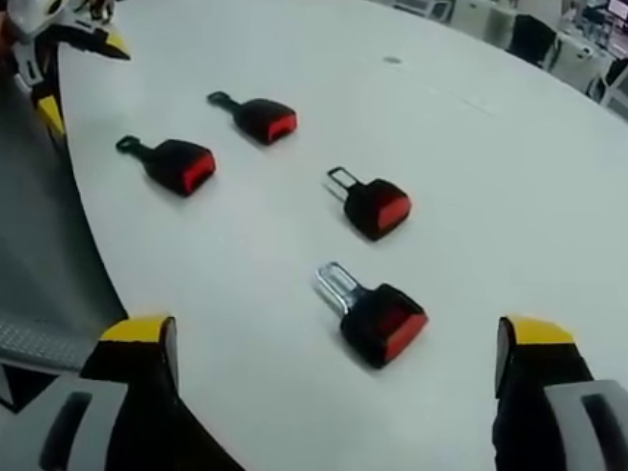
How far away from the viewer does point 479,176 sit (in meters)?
0.376

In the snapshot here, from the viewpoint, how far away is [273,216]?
30.1 cm

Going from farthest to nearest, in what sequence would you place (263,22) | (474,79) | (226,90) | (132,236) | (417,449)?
(263,22) → (474,79) → (226,90) → (132,236) → (417,449)

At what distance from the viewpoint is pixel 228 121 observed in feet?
1.332

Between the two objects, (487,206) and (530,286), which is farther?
(487,206)

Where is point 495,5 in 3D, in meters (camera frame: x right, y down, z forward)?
(1.779, -2.182, 2.027)

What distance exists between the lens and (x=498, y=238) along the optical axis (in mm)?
306

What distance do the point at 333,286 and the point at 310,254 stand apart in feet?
0.125

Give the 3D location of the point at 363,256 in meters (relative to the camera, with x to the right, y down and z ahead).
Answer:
(0.044, 0.019, 0.281)

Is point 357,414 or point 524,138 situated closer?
point 357,414

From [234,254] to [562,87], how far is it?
1291mm

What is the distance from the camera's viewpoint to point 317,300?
0.249 meters

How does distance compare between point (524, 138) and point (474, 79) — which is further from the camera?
point (474, 79)

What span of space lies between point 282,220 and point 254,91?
0.291 metres

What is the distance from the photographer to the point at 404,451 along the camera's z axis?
0.174 meters

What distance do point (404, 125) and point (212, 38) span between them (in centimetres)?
55.2

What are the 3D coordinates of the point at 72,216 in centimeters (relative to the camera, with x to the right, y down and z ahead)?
(-26.9, -1.0, 27.1)

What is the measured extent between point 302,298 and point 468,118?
0.461 m

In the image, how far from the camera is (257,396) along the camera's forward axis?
0.640 ft

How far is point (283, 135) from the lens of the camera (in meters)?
0.384

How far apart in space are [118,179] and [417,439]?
0.390 metres

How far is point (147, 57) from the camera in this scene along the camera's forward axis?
1.854 feet

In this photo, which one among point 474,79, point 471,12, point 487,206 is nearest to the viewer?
point 487,206
